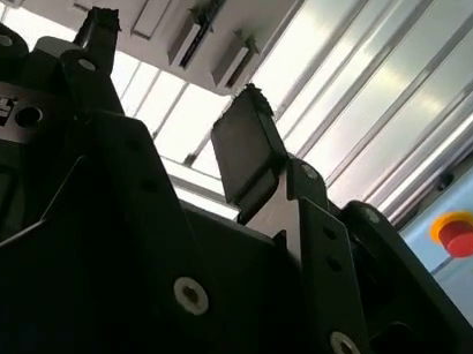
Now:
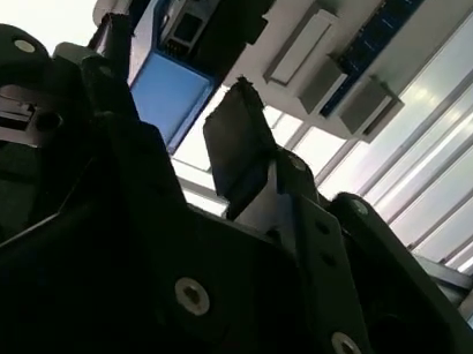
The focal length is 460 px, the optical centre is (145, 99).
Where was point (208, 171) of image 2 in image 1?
hidden
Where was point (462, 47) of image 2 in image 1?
[323, 3]
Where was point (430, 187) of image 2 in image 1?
[316, 146]
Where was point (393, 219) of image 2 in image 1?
hidden
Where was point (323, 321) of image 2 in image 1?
on the gripper
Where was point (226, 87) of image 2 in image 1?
hidden
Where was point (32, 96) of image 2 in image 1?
on the gripper
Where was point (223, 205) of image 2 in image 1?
hidden
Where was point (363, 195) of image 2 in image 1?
hidden
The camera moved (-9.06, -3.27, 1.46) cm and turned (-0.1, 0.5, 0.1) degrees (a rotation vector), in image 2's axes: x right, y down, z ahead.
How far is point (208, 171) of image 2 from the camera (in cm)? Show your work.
In image 1: hidden, so can't triangulate
Depth ≈ 35.5 cm
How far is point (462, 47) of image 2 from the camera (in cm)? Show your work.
In image 1: (323, 3)
Lens distortion: small
Without the rotation = (323, 3) rotated by (0.1, -0.5, -0.1) degrees = (318, 2)
Shift in x = 318 − 462 = -144 px
Pixels from centre = 318 − 145 = 173 px
Depth = (focal length × move right − pixels from centre × move ahead) / shift = (460 × (-9.06) − 173 × 1.46) / (-144) = (-4167.6 − 252.58) / (-144) = -4420.18 / (-144) = 30.7 cm
